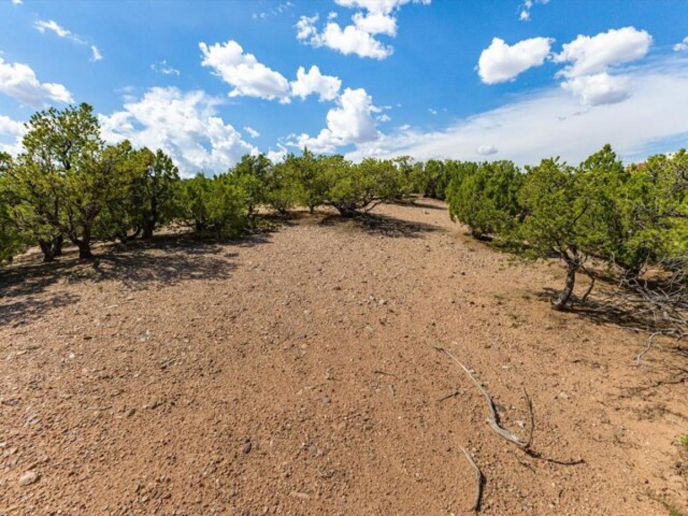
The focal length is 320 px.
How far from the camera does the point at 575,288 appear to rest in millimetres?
10445

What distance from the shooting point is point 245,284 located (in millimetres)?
9508

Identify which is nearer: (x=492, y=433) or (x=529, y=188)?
(x=492, y=433)

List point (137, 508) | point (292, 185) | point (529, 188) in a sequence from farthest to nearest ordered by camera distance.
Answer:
point (292, 185)
point (529, 188)
point (137, 508)

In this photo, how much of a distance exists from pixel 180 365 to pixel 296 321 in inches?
102

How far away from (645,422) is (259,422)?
600 centimetres

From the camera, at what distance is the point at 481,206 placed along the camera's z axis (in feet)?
48.6

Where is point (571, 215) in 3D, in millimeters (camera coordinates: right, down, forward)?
(5403, -1015, 7617)

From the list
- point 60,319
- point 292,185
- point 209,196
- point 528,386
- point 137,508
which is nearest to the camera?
point 137,508

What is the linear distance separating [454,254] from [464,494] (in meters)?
10.4

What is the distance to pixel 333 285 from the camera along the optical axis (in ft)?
31.9

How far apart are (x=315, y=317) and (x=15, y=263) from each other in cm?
1240

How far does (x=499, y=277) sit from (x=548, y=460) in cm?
748

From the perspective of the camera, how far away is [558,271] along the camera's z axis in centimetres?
1189

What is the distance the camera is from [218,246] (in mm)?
13750

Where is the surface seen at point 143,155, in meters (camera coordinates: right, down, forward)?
(-8.02, -4.11, 12.80)

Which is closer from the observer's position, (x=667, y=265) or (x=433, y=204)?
(x=667, y=265)

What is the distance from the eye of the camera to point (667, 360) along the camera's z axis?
6.53 m

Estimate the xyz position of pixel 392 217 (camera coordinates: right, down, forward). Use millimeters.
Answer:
(3156, -2670, 20875)

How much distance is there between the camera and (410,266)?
38.3 feet

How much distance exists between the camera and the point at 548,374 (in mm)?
6227

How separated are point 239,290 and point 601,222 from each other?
9.59 m

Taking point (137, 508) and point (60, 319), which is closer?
point (137, 508)
